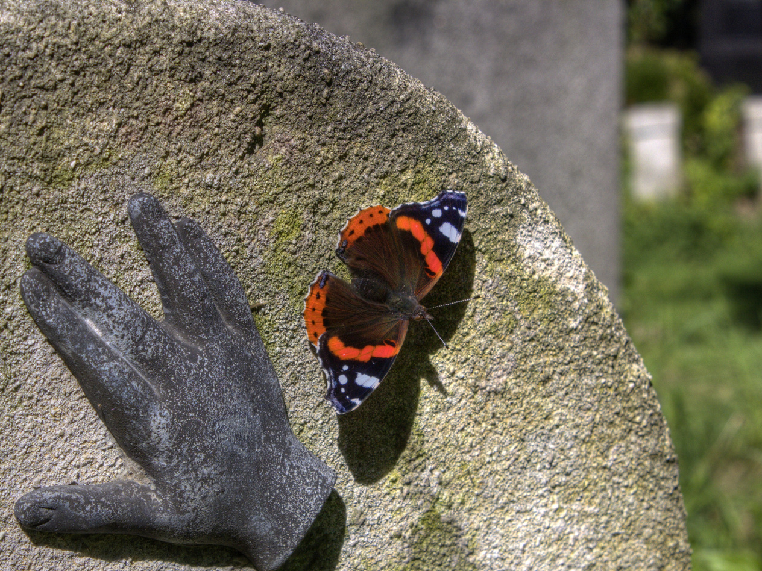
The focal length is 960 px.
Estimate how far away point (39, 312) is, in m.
0.223
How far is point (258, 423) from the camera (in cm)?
23.7
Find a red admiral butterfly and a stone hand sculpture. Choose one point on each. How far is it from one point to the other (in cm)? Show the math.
Red admiral butterfly: pixel (378, 291), depth ≈ 24.2 cm
Stone hand sculpture: pixel (176, 402), depth ≈ 22.8 cm
Offset in the image plane ≈ 5.6 cm
Depth offset = 24.2 - 22.8 = 1.4 cm
Straight-line distance = √(offset in the image plane² + depth offset²) = √(5.6² + 1.4²) = 5.8 cm
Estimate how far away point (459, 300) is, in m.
0.254
